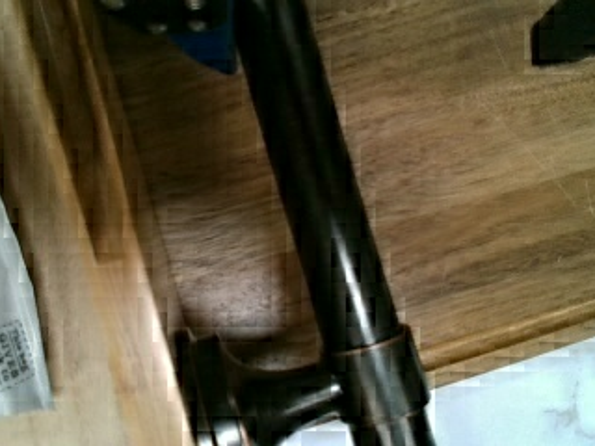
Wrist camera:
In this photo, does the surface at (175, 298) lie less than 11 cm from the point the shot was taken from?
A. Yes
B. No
B. No
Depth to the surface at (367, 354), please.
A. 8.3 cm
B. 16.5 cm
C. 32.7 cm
B. 16.5 cm
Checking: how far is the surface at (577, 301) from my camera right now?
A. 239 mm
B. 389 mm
A. 239 mm
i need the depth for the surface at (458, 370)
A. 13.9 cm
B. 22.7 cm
B. 22.7 cm
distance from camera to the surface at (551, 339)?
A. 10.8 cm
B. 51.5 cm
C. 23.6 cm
C. 23.6 cm
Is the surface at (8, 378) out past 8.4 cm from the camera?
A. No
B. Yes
B. Yes
